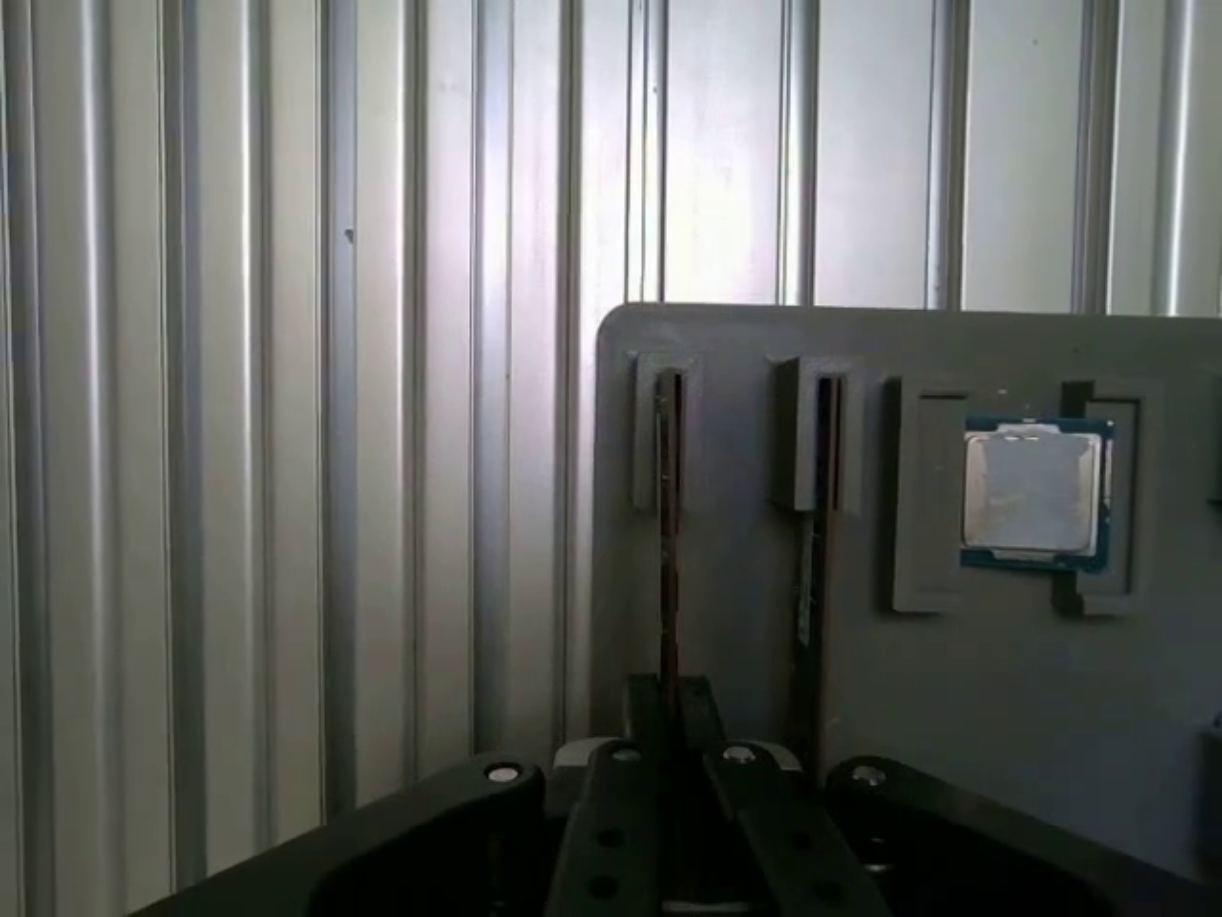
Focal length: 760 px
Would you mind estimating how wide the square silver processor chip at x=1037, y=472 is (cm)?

3.3cm

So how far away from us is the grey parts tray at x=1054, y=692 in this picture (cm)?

19.4cm

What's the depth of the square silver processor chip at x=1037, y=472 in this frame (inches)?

7.2in

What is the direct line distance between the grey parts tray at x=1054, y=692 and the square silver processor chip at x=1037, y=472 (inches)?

2.4in

